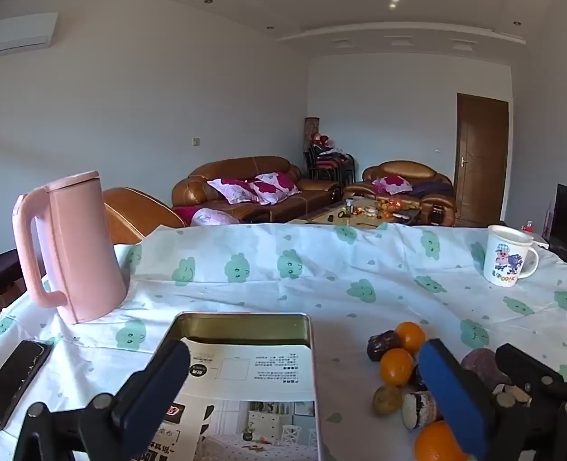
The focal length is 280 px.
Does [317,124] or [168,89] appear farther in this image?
[317,124]

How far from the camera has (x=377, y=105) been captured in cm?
405.0

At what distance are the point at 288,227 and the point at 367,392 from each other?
0.349 m

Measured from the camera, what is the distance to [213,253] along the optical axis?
48.7 centimetres

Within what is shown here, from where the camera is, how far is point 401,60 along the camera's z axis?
11.907 feet

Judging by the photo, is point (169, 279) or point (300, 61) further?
point (300, 61)

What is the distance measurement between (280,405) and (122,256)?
1.407 feet

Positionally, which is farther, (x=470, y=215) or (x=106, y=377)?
(x=470, y=215)

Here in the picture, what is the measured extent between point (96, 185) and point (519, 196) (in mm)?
4453

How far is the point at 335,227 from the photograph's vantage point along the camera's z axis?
519 mm

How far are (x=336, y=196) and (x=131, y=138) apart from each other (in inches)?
104.24

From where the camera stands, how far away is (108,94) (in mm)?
1899

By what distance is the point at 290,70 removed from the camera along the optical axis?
13.367 ft

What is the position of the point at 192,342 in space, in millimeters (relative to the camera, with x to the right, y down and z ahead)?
(-109, 128, 293)

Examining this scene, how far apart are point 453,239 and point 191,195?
95.32 inches

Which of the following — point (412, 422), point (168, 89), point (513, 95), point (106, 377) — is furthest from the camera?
point (513, 95)

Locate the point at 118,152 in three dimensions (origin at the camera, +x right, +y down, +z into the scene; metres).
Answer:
(-1.492, -0.746, 2.128)

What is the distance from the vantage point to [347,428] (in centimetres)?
18.3

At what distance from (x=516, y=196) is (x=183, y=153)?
14.588 ft

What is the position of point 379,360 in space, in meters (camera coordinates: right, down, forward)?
(0.098, 0.131, 0.249)

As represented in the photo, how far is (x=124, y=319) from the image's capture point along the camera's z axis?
328 millimetres

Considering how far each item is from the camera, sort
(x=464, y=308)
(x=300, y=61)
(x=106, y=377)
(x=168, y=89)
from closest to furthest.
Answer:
(x=106, y=377)
(x=464, y=308)
(x=168, y=89)
(x=300, y=61)

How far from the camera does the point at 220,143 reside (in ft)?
10.407
